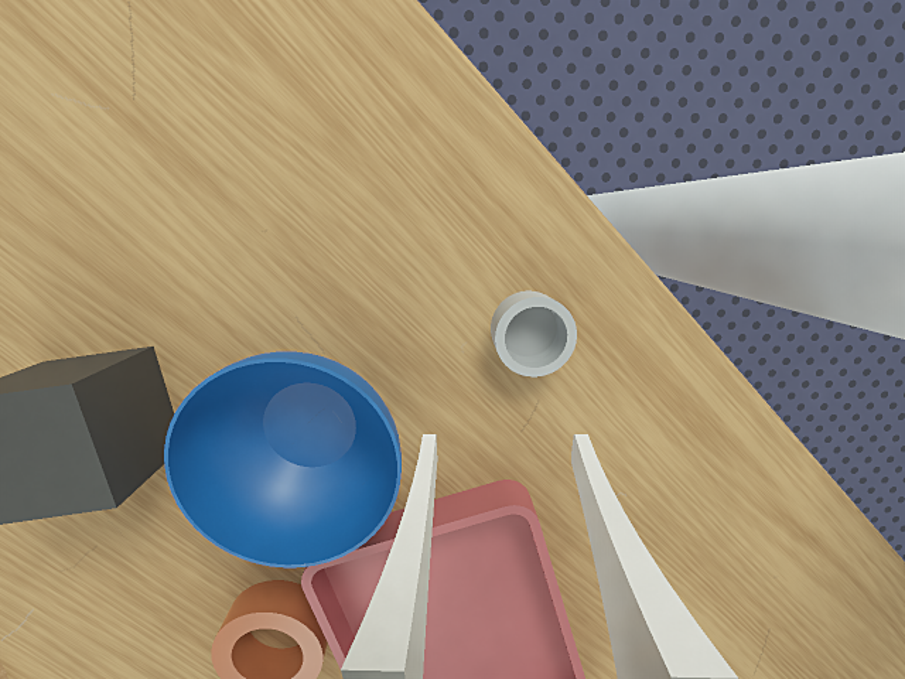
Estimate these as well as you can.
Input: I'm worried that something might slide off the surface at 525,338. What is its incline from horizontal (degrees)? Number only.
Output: 0
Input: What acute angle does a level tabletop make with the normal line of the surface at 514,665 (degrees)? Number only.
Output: 90
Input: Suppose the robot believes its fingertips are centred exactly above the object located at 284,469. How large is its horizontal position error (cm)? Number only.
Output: 7.8
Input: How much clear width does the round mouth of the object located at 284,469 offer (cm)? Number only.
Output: 8.0
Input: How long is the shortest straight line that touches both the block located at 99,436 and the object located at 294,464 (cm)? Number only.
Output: 1.5
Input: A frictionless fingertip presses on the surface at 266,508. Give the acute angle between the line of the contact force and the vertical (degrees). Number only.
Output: 56
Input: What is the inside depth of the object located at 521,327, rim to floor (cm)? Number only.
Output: 1.4
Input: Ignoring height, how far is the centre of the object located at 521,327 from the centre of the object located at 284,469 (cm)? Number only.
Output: 10.2
